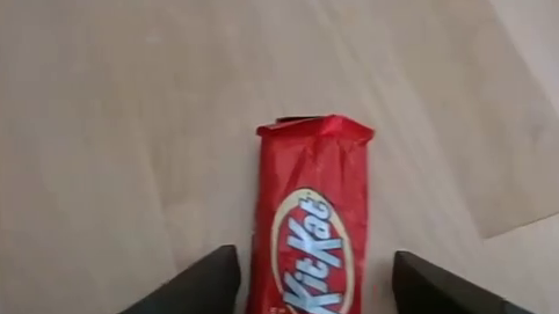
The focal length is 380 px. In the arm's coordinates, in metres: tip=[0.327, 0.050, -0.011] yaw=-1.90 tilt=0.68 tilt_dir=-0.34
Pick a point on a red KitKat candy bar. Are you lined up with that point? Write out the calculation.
Red KitKat candy bar: at (312, 255)
Spot straight below the gripper: (320, 262)
Error right in the picture ≈ -0.003 m
Error up in the picture ≈ 0.000 m
Picture right, in the arm's axes = (cos(yaw), sin(yaw)) = (cos(-1.90), sin(-1.90)) = (-0.323, -0.946)
Picture up, in the arm's axes = (-sin(yaw), cos(yaw)) = (0.946, -0.323)
Move = error right × picture right + error up × picture up = -0.003 × (-0.323, -0.946) + 0.000 × (0.946, -0.323) = (0.001, 0.003) m
Target = tip + move = (0.327, 0.050) + (0.001, 0.003) = (0.328, 0.053) m
Distance to move = √(0.001² + 0.003²) = 0.003 m
Lined up (within 0.02 m)? 0.003 < 0.02, so yes
